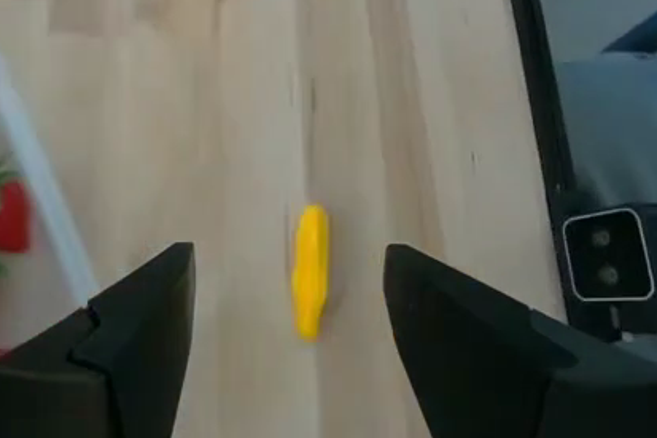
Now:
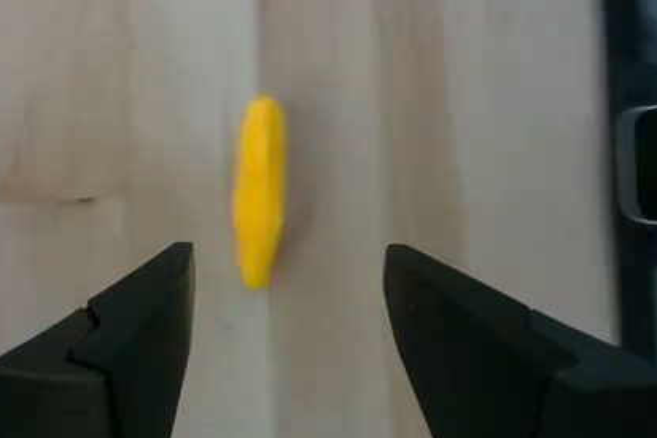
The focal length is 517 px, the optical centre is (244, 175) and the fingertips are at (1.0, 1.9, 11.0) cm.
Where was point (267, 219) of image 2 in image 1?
[317, 289]
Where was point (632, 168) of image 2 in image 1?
[571, 262]
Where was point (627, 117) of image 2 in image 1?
[563, 226]
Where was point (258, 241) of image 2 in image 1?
[310, 305]
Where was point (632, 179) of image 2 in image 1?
[572, 270]
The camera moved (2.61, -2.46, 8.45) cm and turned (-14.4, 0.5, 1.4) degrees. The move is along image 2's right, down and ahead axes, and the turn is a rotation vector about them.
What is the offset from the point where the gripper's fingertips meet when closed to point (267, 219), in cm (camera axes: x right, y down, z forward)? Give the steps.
Same point in image 1: (317, 289)
Lens distortion: small
Corrected for the turn = (317, 289) rotated by (14.4, -0.5, -1.4) degrees = (312, 156)
Parallax in y = 156 − 219 = -63 px
Pixels from centre = 156 − 175 = -19 px
Depth = (focal length × move down − pixels from centre × move ahead) ÷ parallax = (517 × (-2.46) − (-19) × 8.45) ÷ (-63) = (-1271.82 − (-160.55)) ÷ (-63) = -1111.27 ÷ (-63) = 17.6 cm
Right of the camera = (x − centre x) × depth ÷ focal length = (267 − 244) × 17.6 ÷ 517 = 0.8 cm
Down from the camera = (y − centre y) × depth ÷ focal length = (219 − 175) × 17.6 ÷ 517 = 1.5 cm
From the fingertips = (right, down, depth) − fingertips = (0.8, 1.5, 17.6) − (1.0, 1.9, 11.0) = (-0.2, -0.4, 6.6) cm
If I closed now, would that point be between the fingertips? no
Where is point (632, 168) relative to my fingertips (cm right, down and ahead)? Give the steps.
Same point in image 1: (571, 262)
Lens distortion: small
Corrected for the turn = (571, 262) rotated by (14.4, -0.5, -1.4) degrees = (562, 123)
Parallax in x = 562 − 632 = -70 px
Pixels from centre = 562 − 244 = 318 px
Depth = (focal length × move right − pixels from centre × move ahead) ÷ parallax = (517 × 2.61 − 318 × 8.45) ÷ (-70) = (1349.37 − 2687.1) ÷ (-70) = -1337.73 ÷ (-70) = 19.1 cm
Right of the camera ≈ 14.5 cm
Down from the camera ≈ -0.3 cm
From the fingertips = (right, down, depth) − fingertips = (14.5, -0.3, 19.1) − (1.0, 1.9, 11.0) = (13.5, -2.2, 8.1) cm
If I closed now, would that point be between the fingertips? no
